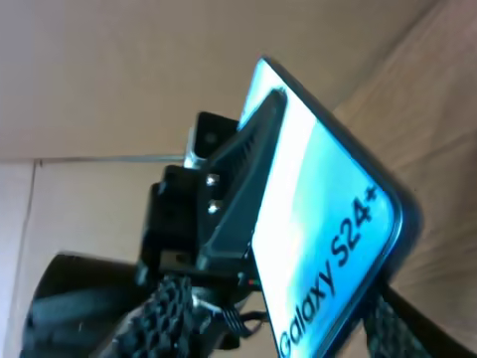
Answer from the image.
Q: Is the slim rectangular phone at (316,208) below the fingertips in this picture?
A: No.
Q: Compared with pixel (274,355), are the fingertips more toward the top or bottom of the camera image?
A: The fingertips are nearer the top of the camera image than pixel (274,355).
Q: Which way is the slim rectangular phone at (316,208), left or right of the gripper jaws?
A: Should be right.
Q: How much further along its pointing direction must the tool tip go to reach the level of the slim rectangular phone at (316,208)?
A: That'd be 2.1 centimeters.
